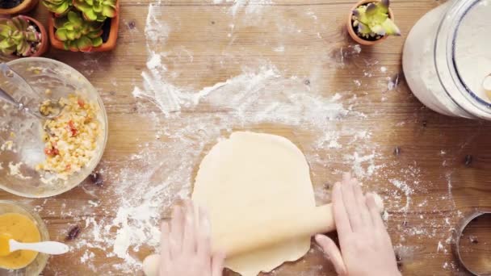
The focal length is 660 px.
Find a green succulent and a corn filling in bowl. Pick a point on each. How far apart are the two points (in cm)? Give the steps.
Green succulent: at (78, 32), depth ≈ 101.9 cm
Corn filling in bowl: at (69, 136), depth ≈ 106.6 cm
Difference across the image ≈ 16.4 cm
Depth difference = 106.6 − 101.9 = 4.7 cm
Straight-line distance = √(difference across the image² + depth difference²) = √(16.4² + 4.7²) = 17.1 cm
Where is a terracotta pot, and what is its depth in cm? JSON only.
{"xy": [43, 38], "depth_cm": 105.4}
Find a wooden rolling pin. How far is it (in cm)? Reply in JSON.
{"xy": [276, 229], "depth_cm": 104.6}
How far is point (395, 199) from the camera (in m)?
1.10
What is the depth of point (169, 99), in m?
1.09
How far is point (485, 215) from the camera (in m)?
1.10
